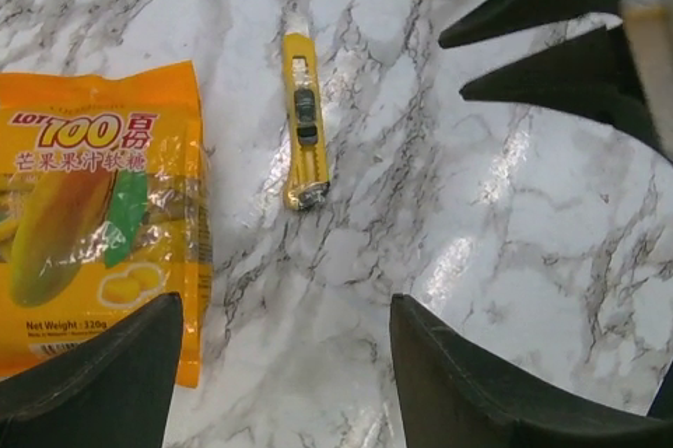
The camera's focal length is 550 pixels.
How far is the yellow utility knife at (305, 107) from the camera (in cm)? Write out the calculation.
Actual size ≈ 13.9 cm
Opposite edges: (305, 24), (307, 207)
Apparent size = √((307 - 305)² + (207 - 24)²) = 183 px
Distance = focal length · actual size / apparent size = 550 · 13.9 / 183 = 41.8 cm
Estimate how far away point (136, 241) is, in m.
0.303
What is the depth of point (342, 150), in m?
0.400
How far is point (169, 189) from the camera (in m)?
0.312
